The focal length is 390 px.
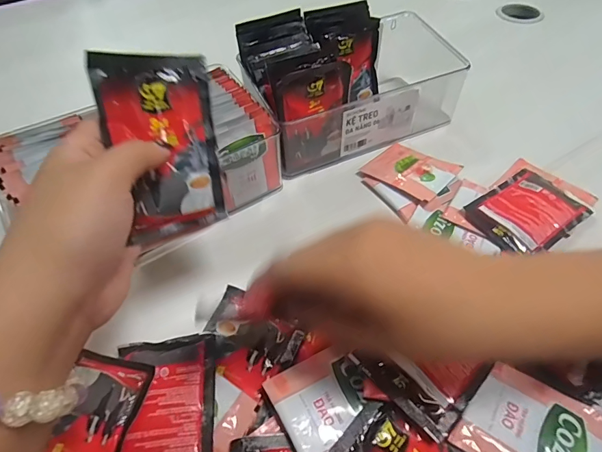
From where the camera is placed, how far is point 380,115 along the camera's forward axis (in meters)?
0.372

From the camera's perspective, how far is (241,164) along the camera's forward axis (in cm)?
32.3

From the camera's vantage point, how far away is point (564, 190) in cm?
35.3

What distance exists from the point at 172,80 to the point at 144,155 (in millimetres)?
56

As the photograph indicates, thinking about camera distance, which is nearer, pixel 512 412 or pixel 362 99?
pixel 512 412

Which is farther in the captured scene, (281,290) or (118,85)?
(118,85)

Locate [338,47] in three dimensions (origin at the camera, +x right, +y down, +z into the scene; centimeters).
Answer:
(3.7, -17.2, 37.7)

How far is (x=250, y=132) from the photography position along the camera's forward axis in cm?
31.7

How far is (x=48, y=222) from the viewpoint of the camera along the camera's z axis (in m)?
0.157

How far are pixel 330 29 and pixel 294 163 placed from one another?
0.430ft

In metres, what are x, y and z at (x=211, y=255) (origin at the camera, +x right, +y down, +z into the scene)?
(-0.077, 0.026, 0.334)

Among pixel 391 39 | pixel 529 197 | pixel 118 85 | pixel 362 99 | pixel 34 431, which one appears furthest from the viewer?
pixel 391 39

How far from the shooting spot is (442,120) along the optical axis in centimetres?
43.2

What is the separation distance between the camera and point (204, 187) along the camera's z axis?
246mm

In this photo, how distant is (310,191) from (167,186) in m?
0.163

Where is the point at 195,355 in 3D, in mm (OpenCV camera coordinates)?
(-69, 84, 253)

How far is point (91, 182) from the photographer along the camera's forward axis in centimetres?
17.1

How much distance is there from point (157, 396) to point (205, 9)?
1.324 m

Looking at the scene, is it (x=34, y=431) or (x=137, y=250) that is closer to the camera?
(x=34, y=431)

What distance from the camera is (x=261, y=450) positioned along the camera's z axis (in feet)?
0.723

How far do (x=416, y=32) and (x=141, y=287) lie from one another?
15.65 inches

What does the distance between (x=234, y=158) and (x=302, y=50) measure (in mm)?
124

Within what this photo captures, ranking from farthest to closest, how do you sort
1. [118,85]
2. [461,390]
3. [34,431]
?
1. [461,390]
2. [118,85]
3. [34,431]
